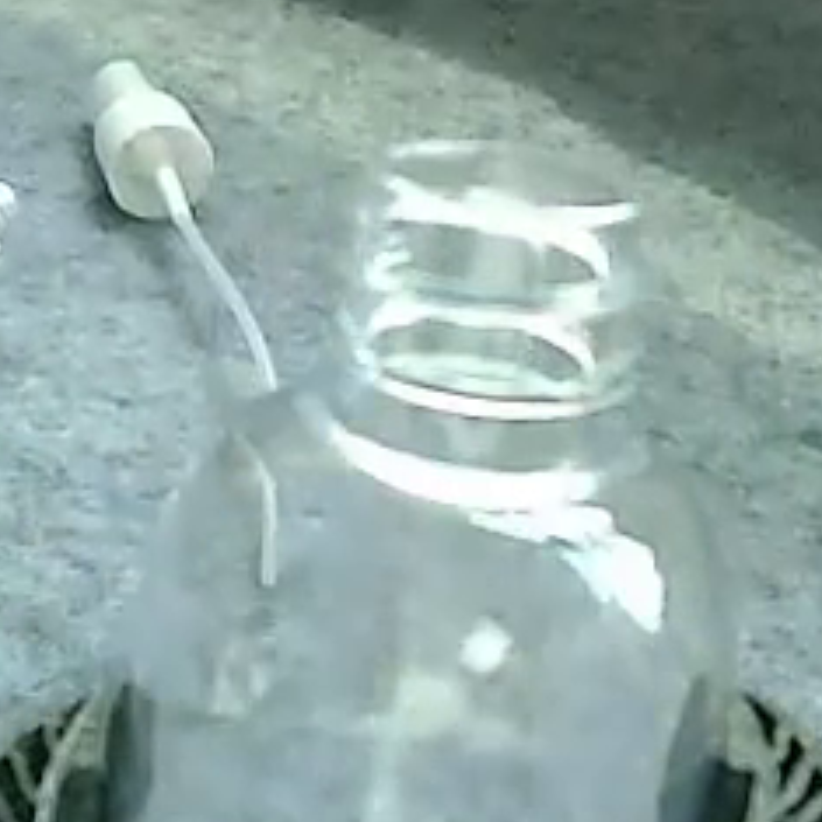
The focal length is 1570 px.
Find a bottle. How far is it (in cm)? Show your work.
Pixel: (431, 627)
Edge pixels: (127, 687), (716, 737)
Apparent size = √((716 − 127)² + (737 − 687)²) = 591 px
Physical size ≈ 4.4 cm
Distance = focal length × physical size ÷ apparent size = 1570 × 4.4 ÷ 591 = 11.7 cm
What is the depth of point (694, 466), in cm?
29.7
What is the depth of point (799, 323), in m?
0.331
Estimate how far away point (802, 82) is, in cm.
40.5
